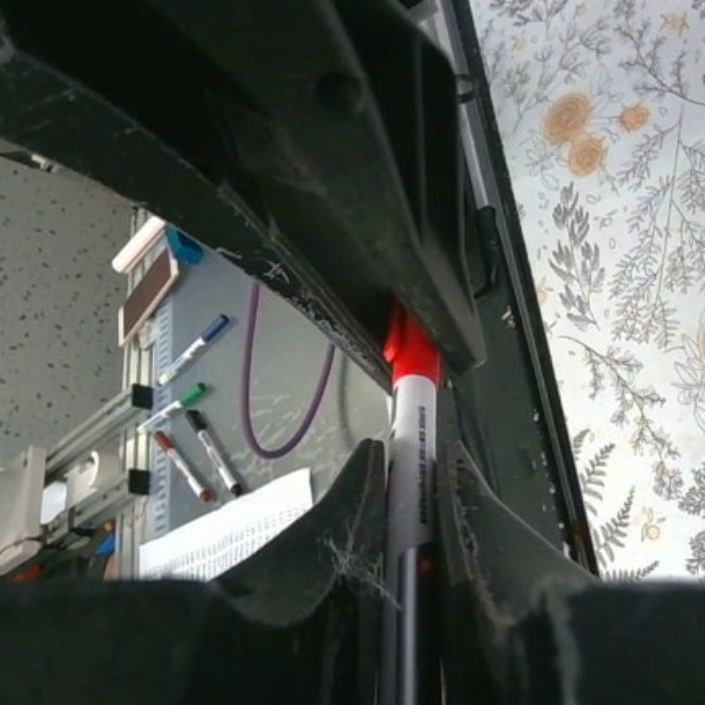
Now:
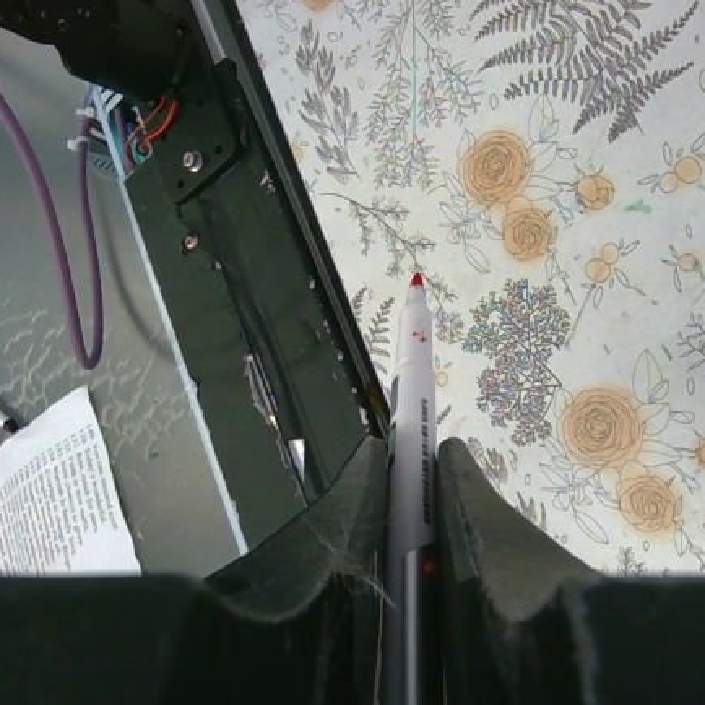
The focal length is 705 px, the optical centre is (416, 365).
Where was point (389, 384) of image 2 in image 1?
[597, 526]
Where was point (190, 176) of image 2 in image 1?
[439, 301]
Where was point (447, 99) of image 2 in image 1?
[696, 269]
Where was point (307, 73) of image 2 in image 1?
[562, 228]
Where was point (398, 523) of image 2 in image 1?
on the gripper
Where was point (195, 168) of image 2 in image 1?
[445, 295]
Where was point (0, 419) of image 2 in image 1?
[229, 482]
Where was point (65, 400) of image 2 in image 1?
[288, 477]
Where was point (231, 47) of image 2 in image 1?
[494, 196]
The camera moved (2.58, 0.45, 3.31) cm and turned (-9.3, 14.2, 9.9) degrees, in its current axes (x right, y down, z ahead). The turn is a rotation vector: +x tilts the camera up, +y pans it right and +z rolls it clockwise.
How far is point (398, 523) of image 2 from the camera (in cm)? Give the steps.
In image 1: it moves with the camera, so can't triangulate
Estimated depth ≈ 12.0 cm
